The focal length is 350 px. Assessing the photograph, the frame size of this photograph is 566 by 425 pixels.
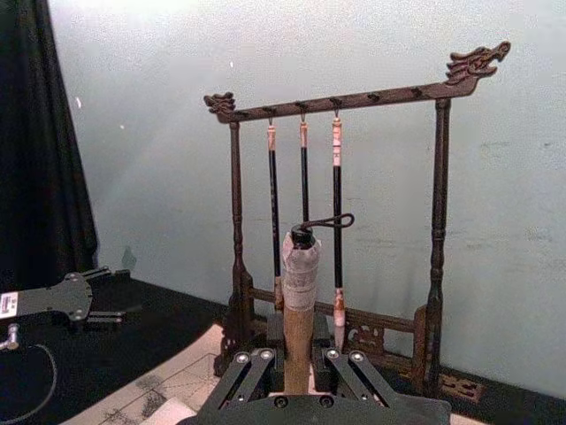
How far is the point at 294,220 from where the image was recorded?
57.3cm

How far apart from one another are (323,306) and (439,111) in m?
0.25

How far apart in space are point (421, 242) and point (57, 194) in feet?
2.91

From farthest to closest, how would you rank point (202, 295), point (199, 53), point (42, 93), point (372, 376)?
point (42, 93), point (202, 295), point (199, 53), point (372, 376)

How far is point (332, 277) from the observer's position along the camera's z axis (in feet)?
1.80

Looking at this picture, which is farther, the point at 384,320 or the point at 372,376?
the point at 384,320

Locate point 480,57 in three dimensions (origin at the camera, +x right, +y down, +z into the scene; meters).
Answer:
(0.173, -0.135, 0.299)

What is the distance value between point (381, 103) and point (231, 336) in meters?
0.35

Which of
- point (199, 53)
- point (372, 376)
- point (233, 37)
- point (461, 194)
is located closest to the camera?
point (372, 376)

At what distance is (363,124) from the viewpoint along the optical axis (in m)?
0.48

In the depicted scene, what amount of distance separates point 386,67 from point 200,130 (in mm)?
362

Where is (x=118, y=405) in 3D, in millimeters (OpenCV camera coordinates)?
(-194, 232, 414)

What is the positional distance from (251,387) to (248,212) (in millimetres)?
516

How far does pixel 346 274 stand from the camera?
535 mm

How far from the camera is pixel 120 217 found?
2.860ft

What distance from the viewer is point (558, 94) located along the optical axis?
0.36 meters

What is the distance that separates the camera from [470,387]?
41.3 centimetres

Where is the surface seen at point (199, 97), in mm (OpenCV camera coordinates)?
(-152, -215, 649)

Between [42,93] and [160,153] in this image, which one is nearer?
[160,153]

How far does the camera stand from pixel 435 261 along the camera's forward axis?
341mm

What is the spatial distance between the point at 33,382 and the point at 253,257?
0.36m

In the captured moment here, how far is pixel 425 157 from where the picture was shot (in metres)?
0.44

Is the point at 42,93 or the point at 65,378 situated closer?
the point at 65,378
